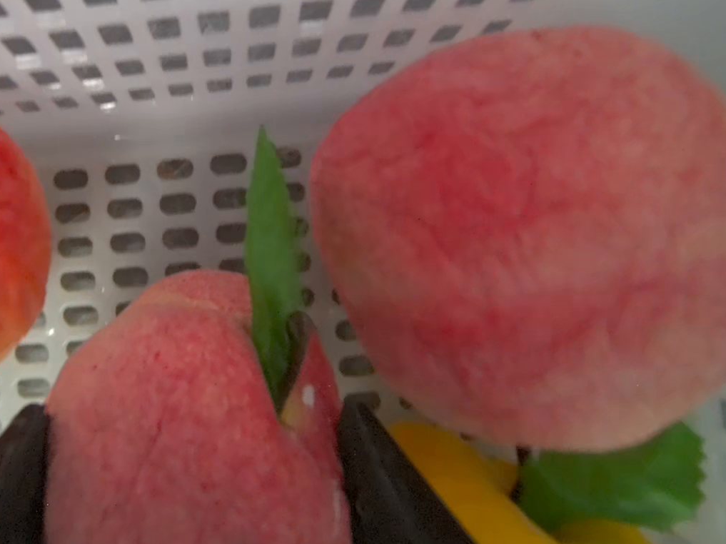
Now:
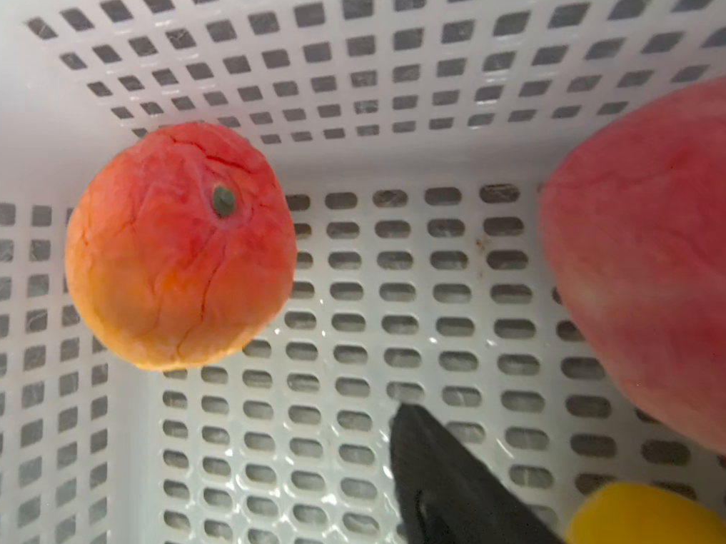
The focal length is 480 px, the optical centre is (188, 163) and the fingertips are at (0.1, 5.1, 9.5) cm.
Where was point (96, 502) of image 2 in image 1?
out of view
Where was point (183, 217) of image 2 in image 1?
out of view
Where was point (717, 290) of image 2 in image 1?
[454, 285]
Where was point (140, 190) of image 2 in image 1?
out of view
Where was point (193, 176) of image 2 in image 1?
out of view
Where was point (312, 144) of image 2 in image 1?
[80, 111]
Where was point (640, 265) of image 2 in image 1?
[391, 257]
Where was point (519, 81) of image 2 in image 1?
[289, 39]
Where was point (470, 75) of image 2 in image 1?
[237, 31]
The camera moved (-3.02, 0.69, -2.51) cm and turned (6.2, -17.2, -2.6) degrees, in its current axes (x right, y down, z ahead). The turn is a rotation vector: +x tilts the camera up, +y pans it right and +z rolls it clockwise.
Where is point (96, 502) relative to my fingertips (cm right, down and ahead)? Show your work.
Same point in image 1: out of view, so can't triangulate
Depth ≈ 16.8 cm
Right of the camera ≈ -3.2 cm
Down from the camera ≈ 11.1 cm
From the fingertips = (right, down, depth) - fingertips = (-3.2, 11.1, 16.8) - (0.1, 5.1, 9.5) = (-3.3, 6.0, 7.3) cm
Would the fingertips close on that exact spot? no
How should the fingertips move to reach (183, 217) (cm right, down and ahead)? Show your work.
Same point in image 1: out of view, so can't triangulate
Depth ≈ 11.8 cm
Right of the camera = (x - centre x) · depth / focal length = (183 - 188) · 11.8 / 480 = -0.1 cm
Down from the camera = (y - centre y) · depth / focal length = (217 - 163) · 11.8 / 480 = 1.3 cm
From the fingertips = (right, down, depth) - fingertips = (-0.1, 1.3, 11.8) - (0.1, 5.1, 9.5) = (-0.2, -3.8, 2.3) cm
Would the fingertips close on that exact spot? no
